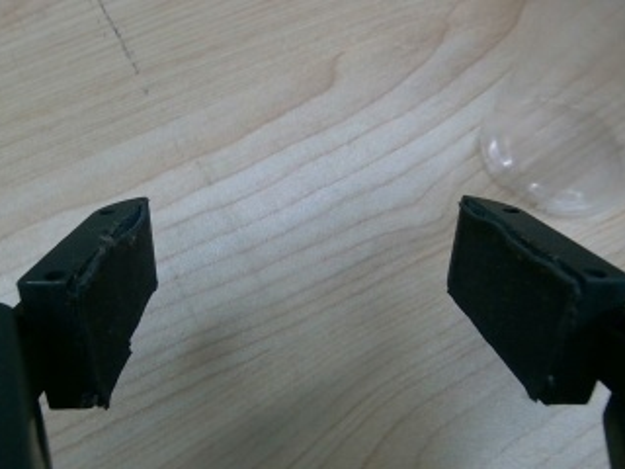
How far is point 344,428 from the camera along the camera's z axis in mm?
110

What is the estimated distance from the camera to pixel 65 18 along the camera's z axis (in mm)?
164

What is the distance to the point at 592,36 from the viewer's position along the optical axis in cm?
17.3

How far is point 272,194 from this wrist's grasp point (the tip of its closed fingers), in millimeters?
31

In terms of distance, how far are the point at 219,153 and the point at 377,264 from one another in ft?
0.21

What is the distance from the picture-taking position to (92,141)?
0.14 m

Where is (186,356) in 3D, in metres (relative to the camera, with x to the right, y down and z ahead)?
(-0.035, 0.034, 0.114)

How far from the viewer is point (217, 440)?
0.11 m

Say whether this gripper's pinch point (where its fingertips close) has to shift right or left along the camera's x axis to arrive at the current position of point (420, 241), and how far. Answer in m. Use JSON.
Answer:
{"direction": "right", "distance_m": 0.038}

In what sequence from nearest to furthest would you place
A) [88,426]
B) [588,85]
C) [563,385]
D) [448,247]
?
[563,385] → [88,426] → [448,247] → [588,85]

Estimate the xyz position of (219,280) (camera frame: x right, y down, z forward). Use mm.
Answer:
(-28, 14, 123)

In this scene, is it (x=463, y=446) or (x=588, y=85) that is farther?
(x=588, y=85)

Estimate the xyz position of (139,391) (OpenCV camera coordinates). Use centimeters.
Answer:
(-4.6, 4.2, 10.9)

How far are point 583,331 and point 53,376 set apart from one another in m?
0.09

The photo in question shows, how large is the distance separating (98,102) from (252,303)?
0.10 m

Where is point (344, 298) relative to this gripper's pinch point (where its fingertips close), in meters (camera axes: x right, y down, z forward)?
(0.014, 0.023, 0.016)

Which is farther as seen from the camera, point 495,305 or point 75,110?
point 75,110

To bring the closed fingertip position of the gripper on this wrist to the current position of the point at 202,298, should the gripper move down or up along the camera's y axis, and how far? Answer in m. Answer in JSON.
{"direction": "down", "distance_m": 0.023}

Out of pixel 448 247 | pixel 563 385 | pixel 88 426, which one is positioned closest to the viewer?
pixel 563 385

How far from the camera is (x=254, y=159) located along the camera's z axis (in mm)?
141

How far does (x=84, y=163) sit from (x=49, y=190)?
0.01 m

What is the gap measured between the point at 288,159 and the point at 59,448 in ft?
0.35

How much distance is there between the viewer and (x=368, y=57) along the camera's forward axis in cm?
16.3

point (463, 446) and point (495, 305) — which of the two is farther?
point (463, 446)

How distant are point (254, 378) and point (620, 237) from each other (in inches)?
4.66

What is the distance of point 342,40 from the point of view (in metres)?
0.17

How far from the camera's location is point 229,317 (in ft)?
0.39
